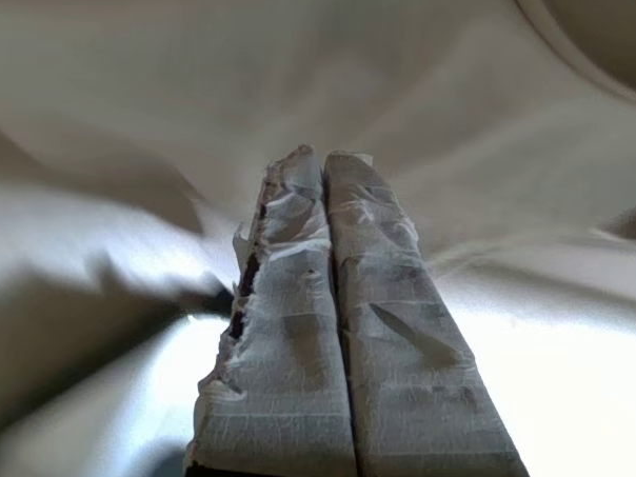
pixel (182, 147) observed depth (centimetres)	24
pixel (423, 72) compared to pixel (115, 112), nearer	pixel (115, 112)
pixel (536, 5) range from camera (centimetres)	27
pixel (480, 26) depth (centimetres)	26
